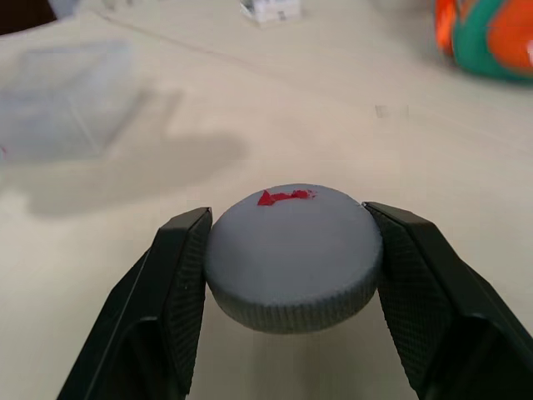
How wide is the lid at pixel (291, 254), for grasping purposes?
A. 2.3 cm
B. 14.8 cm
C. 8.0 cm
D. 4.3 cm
D.
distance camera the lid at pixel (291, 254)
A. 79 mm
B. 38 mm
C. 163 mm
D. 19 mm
A.
